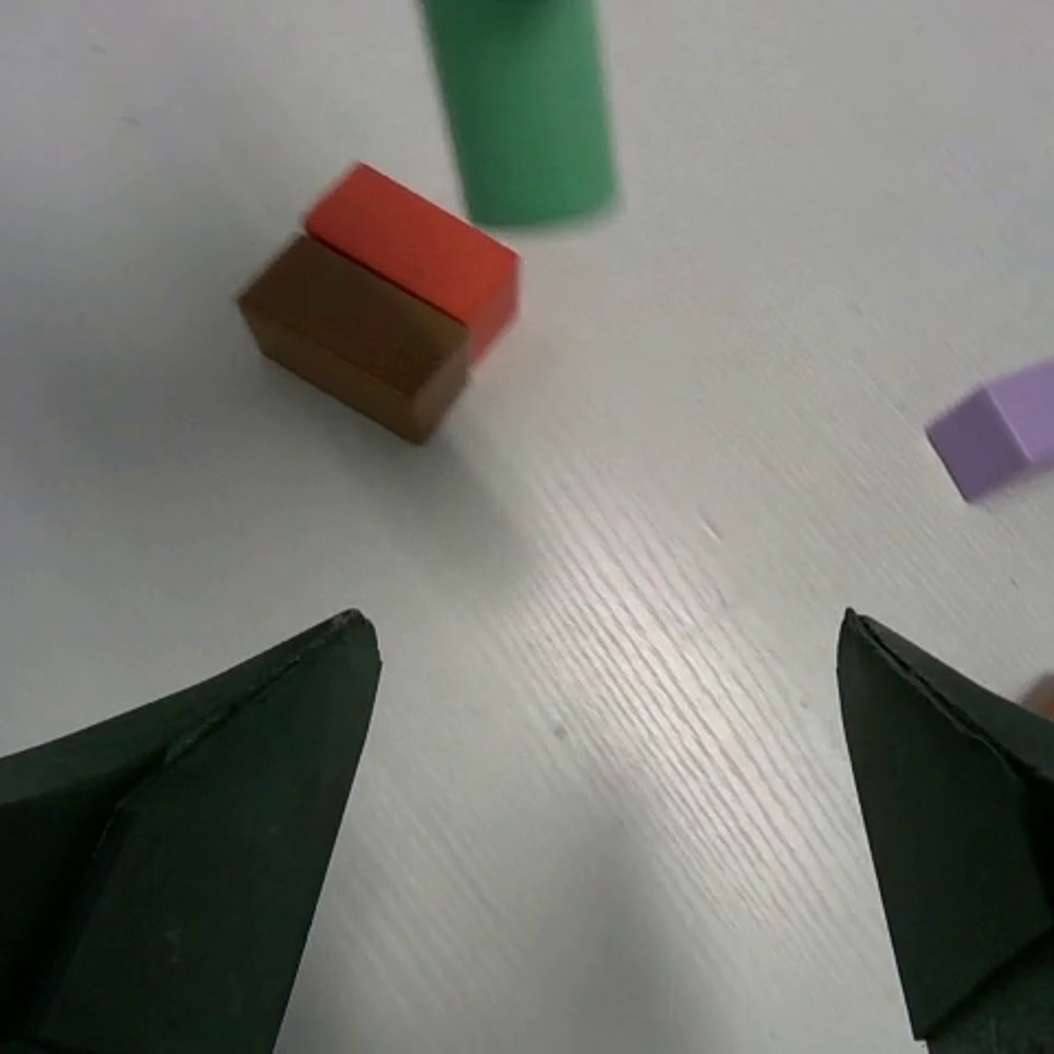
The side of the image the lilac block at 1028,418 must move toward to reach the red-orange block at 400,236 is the left.
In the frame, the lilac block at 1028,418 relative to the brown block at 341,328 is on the right.
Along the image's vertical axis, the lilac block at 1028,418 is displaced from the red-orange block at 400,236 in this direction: down.
